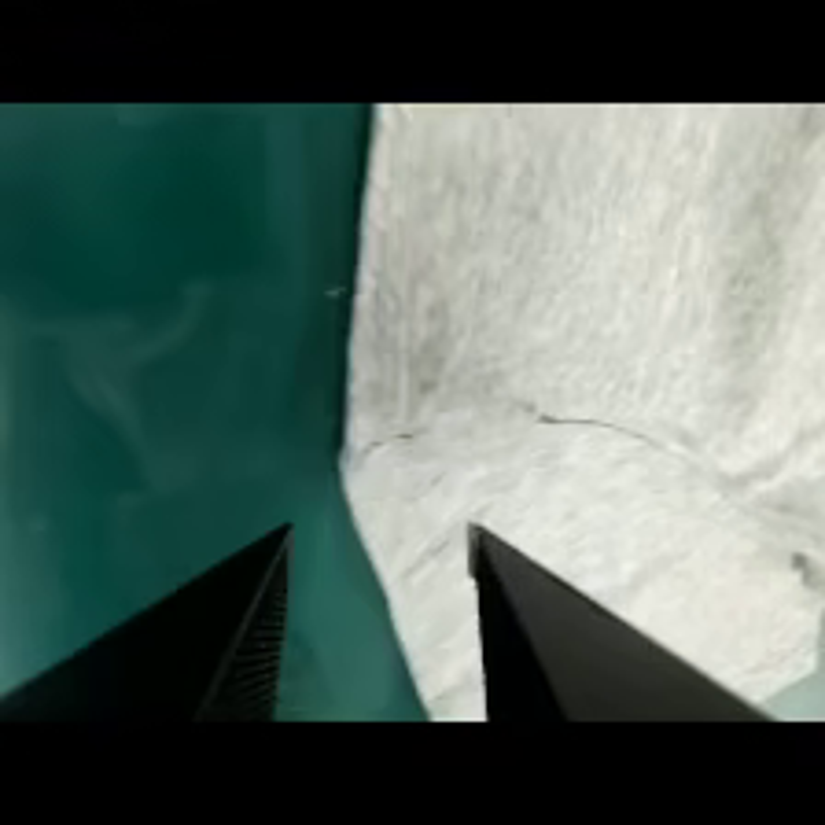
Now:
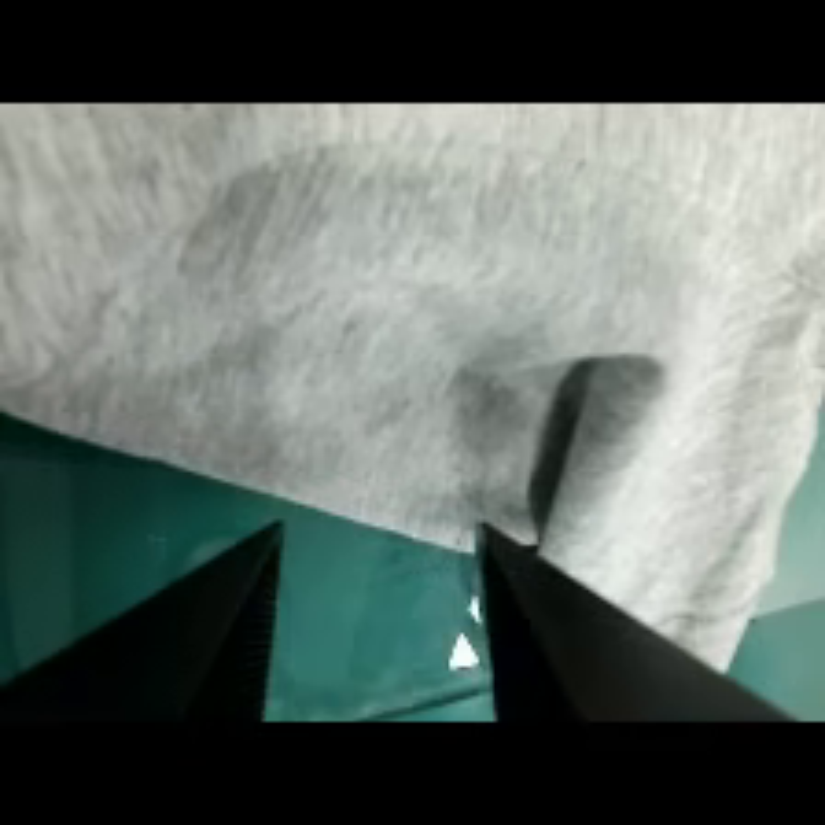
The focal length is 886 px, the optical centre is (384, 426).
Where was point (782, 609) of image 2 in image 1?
out of view
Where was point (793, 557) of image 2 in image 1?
out of view
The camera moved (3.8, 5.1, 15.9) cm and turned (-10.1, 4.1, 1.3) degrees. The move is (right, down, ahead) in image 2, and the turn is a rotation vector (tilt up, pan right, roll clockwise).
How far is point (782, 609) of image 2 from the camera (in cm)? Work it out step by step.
In image 1: out of view, so can't triangulate
Estimated depth ≈ 36.1 cm
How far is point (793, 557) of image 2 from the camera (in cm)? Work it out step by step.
In image 1: out of view, so can't triangulate
Estimated depth ≈ 34.0 cm
